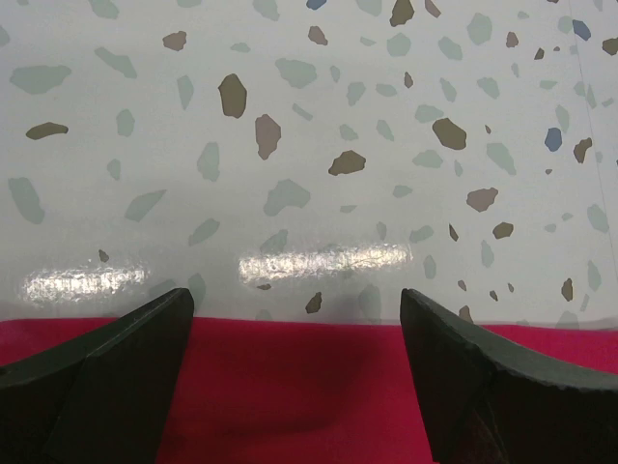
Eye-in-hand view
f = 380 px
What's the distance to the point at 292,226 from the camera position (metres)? Depth: 0.168 m.
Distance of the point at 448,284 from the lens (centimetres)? Roughly 18.6 cm from the viewpoint.
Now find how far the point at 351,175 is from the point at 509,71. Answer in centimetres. approx 12.1 cm
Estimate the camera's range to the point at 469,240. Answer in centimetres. Somewhere near 19.3 cm.
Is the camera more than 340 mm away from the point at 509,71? Nope
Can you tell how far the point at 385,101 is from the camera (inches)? Estimated at 7.5 in.
